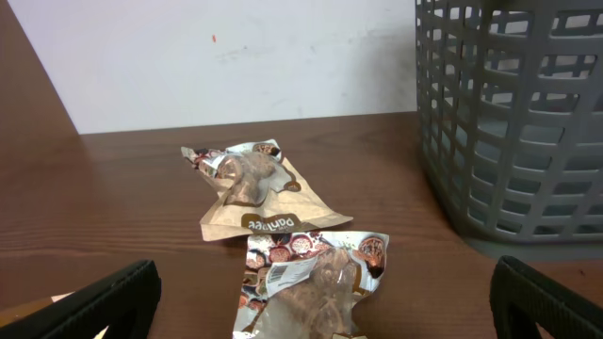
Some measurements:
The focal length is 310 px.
Looking at this photo, what's the depth of the surface at (43, 103), in millimetres? Reply in plain English.
Answer: 599 mm, roughly.
Give me the range from the camera to the surface at (119, 264). [millimetres] Reply in plain English.
Answer: 333 mm.
From this vantage point, how far off is the surface at (359, 213), in millimetres? Reply in plain English.
Answer: About 366 mm.
I need the actual distance from the surface at (119, 264) to the surface at (397, 167), not the on-screen one. [millimetres] Reply in plain English.
Answer: It comes to 371 mm.
Range to the surface at (125, 197), in millimetres? Reply in plain English.
Answer: The surface at (125, 197) sits about 444 mm away.
Tell me the distance from the camera to the surface at (397, 167). [millimetres] Reply in plain English.
Answer: Around 442 mm.
